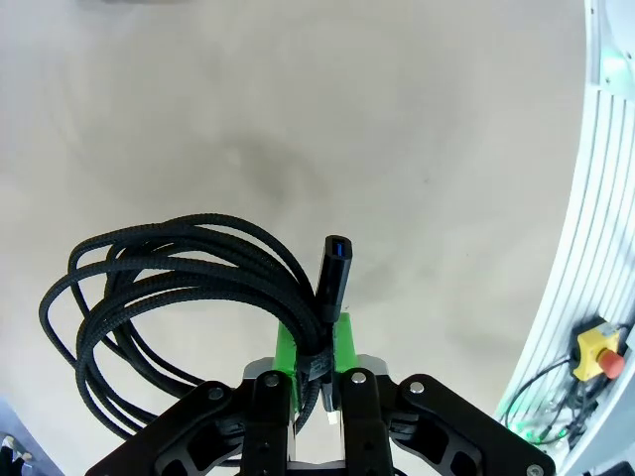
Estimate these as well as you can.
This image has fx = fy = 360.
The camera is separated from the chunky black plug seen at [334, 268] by 12.5 cm.
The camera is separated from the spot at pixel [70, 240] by 22.4 cm.
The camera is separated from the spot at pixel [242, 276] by 12.0 cm.
